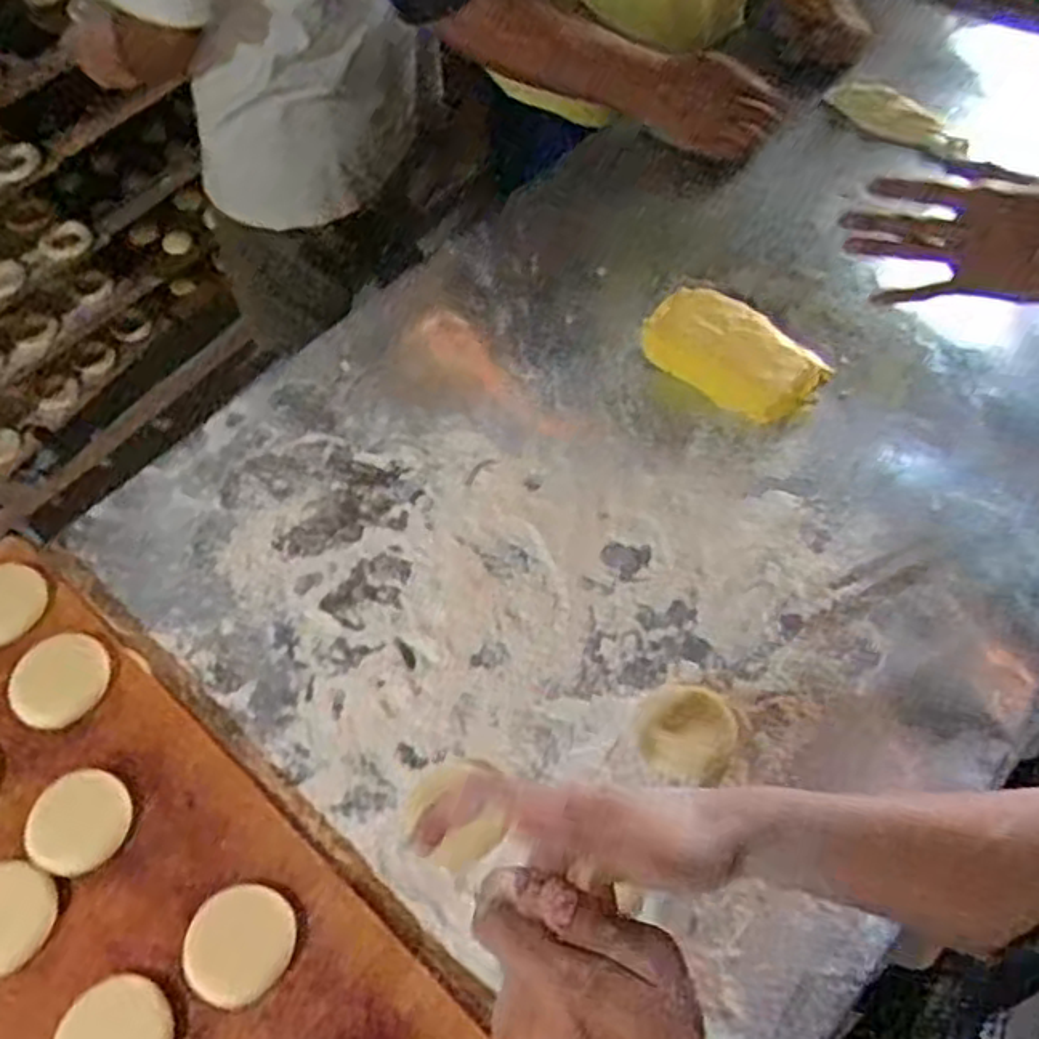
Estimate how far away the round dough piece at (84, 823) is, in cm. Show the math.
Edges: (25, 823), (132, 823)
Physical size ≈ 6.7 cm
Apparent size = 132 - 25 = 107 px
Focal length ≈ 950 px
Distance = focal length × physical size / apparent size = 950 × 6.7 / 107 = 59.5 cm
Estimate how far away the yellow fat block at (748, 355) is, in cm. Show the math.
Edges: (655, 307), (809, 405)
Physical size ≈ 15.0 cm
Apparent size = √((809 - 655)² + (405 - 307)²) = 183 px
Distance = focal length × physical size / apparent size = 950 × 15.0 / 183 = 77.9 cm
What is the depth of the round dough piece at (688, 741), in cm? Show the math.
Edges: (635, 734), (740, 734)
Physical size ≈ 6.9 cm
Apparent size = 740 - 635 = 105 px
Distance = focal length × physical size / apparent size = 950 × 6.9 / 105 = 62.4 cm
